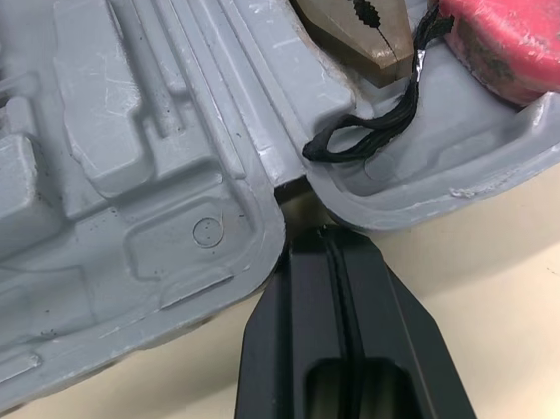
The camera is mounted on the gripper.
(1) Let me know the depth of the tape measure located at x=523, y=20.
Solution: 0.087 m.
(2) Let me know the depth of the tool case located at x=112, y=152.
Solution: 0.099 m.
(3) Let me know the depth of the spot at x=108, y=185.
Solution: 0.100 m.
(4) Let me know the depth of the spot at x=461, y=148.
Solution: 0.099 m.
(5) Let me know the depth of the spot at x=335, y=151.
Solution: 0.089 m.
